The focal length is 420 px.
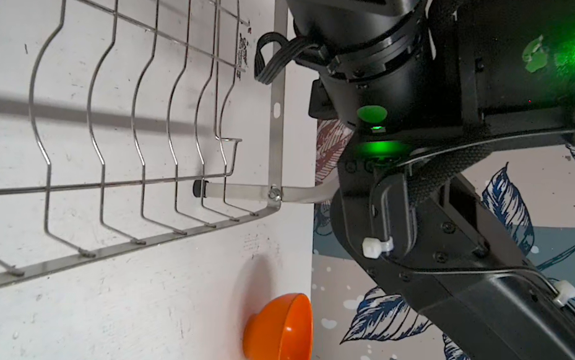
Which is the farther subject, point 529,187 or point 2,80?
point 529,187

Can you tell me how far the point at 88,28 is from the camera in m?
0.236

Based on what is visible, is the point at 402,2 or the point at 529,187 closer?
the point at 402,2

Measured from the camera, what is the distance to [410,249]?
23.1 cm

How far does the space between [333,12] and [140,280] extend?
0.767ft

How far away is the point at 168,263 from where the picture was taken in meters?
0.344

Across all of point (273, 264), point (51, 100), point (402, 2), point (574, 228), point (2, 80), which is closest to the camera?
point (402, 2)

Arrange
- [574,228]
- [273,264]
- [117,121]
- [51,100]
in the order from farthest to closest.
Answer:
[574,228], [273,264], [117,121], [51,100]

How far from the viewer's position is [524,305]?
0.248 metres

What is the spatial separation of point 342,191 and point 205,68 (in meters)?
0.201

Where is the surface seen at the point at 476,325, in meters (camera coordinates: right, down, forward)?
(0.098, 0.072, 0.257)

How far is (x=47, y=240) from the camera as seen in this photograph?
0.743ft

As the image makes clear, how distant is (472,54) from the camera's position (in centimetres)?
20.4

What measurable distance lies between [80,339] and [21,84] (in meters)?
0.158

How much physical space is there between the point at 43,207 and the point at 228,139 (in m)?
0.215

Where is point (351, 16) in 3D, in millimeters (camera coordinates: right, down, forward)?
(25, -64, 179)

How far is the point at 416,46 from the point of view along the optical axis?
20.7cm

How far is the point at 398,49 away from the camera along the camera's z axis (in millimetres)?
198

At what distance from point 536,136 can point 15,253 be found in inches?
10.38

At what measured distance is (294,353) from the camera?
1.733 feet

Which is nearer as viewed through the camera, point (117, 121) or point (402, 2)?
point (402, 2)

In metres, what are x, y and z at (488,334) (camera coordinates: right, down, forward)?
(0.104, 0.076, 0.257)

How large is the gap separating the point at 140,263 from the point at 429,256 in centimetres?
19.9
